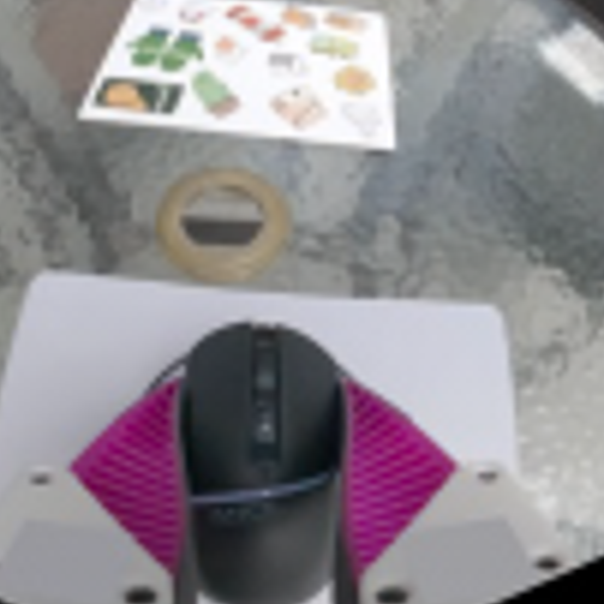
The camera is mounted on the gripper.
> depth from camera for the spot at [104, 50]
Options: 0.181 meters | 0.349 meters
0.349 meters
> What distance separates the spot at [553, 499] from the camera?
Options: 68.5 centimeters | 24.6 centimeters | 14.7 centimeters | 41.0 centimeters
24.6 centimeters
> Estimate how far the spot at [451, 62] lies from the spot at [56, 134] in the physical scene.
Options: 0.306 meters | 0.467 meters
0.306 meters
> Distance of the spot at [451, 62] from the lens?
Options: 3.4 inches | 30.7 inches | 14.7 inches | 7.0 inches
14.7 inches
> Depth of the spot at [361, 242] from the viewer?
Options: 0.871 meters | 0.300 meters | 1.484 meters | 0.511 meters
0.300 meters
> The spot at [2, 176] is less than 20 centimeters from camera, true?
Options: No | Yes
No
